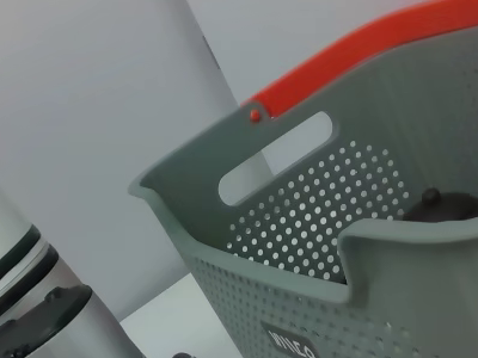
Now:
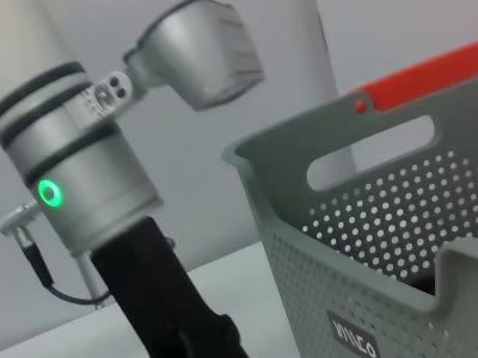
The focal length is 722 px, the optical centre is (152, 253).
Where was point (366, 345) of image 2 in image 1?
[303, 349]
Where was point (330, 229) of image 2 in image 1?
[254, 241]
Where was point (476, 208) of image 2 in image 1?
[390, 190]
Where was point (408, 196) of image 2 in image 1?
[321, 193]
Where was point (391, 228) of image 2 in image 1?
[313, 227]
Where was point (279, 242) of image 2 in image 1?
[202, 265]
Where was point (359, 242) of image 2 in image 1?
[285, 248]
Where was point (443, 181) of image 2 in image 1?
[353, 172]
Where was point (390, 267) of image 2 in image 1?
[321, 266]
